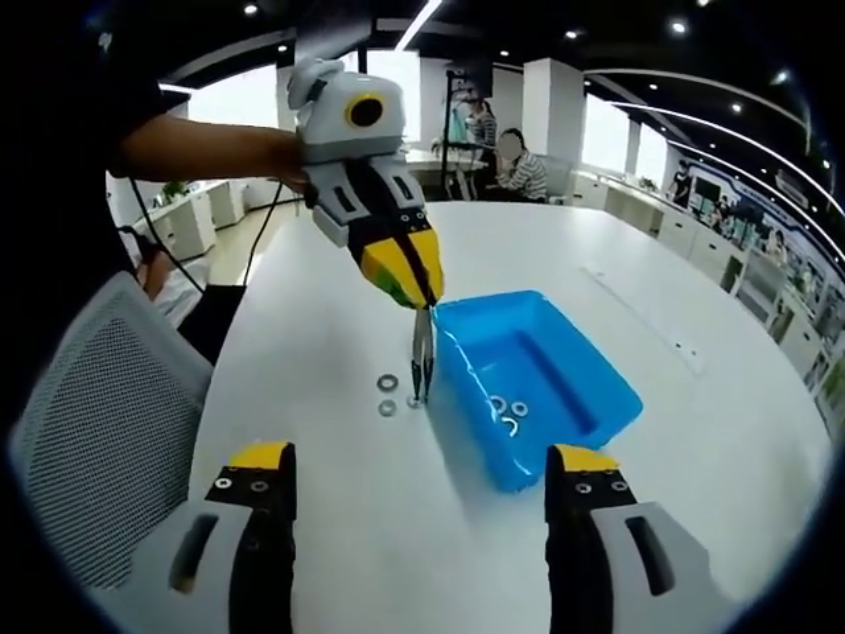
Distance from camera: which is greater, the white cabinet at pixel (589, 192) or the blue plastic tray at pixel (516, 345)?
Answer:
The white cabinet.
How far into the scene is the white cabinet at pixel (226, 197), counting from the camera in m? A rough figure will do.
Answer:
Around 2.80 meters.
